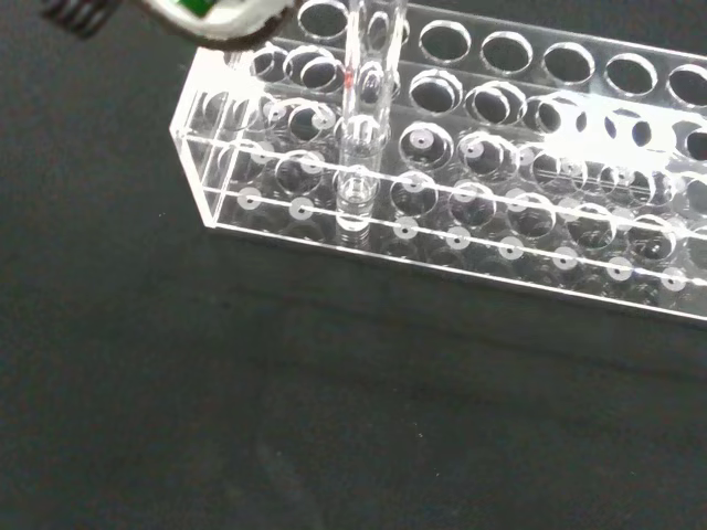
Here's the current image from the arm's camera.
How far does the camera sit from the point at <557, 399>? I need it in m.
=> 0.280 m
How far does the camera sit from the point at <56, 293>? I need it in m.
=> 0.289 m
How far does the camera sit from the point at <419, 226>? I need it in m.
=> 0.279 m
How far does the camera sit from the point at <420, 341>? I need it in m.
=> 0.287 m
